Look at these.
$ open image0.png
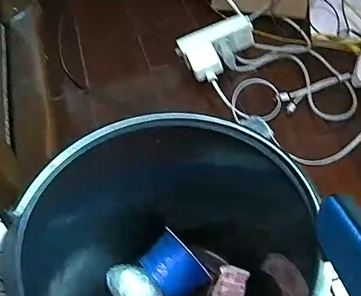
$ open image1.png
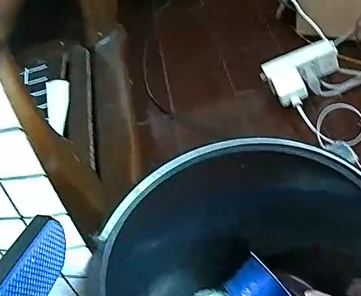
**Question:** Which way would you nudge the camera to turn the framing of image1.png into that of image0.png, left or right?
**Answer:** right

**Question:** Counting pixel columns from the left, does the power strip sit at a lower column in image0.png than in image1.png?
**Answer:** yes

